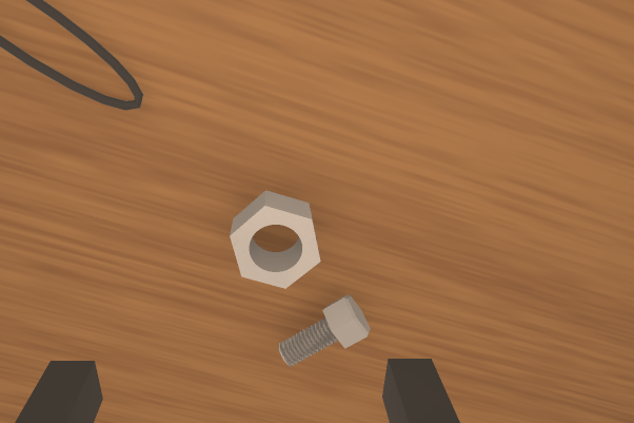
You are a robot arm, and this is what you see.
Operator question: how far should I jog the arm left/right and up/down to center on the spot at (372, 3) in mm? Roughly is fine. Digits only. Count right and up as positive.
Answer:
[44, 92]
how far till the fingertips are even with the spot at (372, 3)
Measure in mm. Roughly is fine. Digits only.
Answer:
80
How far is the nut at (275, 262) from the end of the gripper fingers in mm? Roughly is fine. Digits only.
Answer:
69
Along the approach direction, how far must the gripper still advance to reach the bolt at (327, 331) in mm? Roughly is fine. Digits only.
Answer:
62
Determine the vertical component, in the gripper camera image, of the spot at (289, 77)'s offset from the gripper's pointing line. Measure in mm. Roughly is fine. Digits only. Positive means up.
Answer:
68
